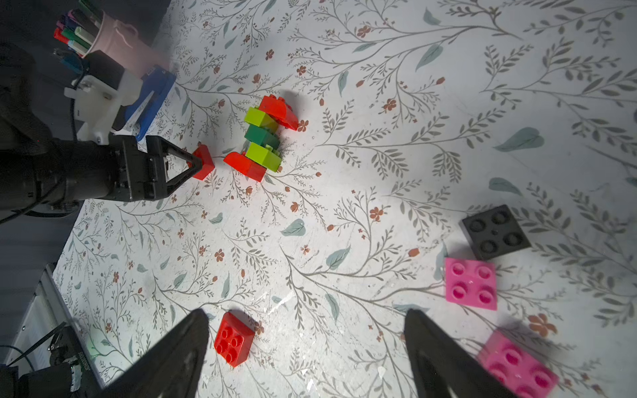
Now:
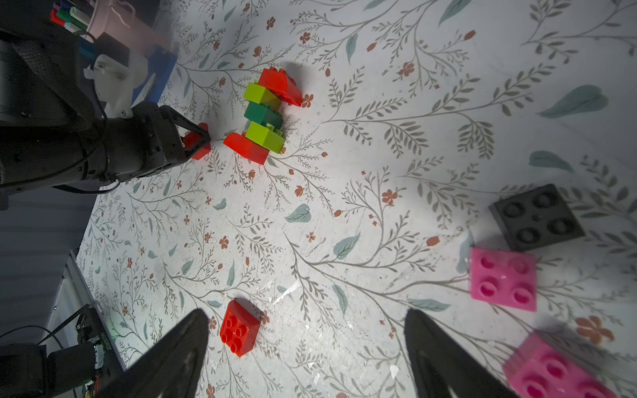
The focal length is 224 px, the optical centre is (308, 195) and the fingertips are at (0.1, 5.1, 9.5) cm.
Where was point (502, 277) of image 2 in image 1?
[469, 281]
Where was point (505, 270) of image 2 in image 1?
[472, 276]
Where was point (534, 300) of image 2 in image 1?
[495, 301]
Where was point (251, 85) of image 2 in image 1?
[252, 109]
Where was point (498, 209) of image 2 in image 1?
[465, 225]
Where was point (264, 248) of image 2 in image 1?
[260, 261]
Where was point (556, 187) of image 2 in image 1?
[509, 207]
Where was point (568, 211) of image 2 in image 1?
[518, 227]
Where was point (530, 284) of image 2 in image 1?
[492, 287]
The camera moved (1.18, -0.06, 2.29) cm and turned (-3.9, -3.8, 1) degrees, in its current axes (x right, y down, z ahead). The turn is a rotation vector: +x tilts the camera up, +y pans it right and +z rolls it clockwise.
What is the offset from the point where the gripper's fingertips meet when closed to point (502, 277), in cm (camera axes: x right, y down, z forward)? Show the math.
In image 1: (469, 281)
Lens distortion: small, but non-square pixels can throw off triangulation
Depth ≈ 14.2 cm
Right of the camera ≈ 12.3 cm
Down from the camera ≈ 4.8 cm
From the fingertips = (right, down, depth) - fingertips = (12.3, 4.8, 14.2) - (0.1, 5.1, 9.5) = (12.2, -0.3, 4.7) cm
Is that point where the fingertips would close? no
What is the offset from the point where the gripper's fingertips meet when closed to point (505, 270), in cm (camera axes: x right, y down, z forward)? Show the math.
In image 1: (472, 276)
Lens distortion: small
Without the rotation = (472, 276) rotated by (3.9, 3.8, -1) degrees = (493, 260)
Disparity in x = 493 - 505 = -12 px
Pixels from centre = 493 - 308 = 185 px
Depth = (focal length * move right - pixels from centre * move ahead) / disparity = (224 * 1.18 - 185 * 2.29) / (-12) = (264.32 - 423.65) / (-12) = -159.33 / (-12) = 13.3 cm
Right of the camera ≈ 11.8 cm
Down from the camera ≈ 4.2 cm
From the fingertips = (right, down, depth) - fingertips = (11.8, 4.2, 13.3) - (0.1, 5.1, 9.5) = (11.7, -0.9, 3.8) cm
Is that point where the fingertips would close? no
